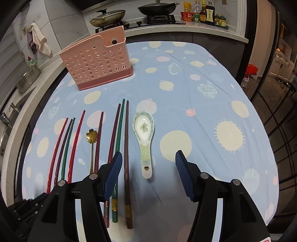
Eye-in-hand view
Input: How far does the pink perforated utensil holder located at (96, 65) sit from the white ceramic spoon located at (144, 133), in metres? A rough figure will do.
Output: 0.22 metres
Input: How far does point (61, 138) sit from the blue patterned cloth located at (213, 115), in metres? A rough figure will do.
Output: 0.34 metres
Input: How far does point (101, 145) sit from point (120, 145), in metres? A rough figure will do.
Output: 0.04 metres
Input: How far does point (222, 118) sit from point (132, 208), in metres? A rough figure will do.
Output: 0.22 metres
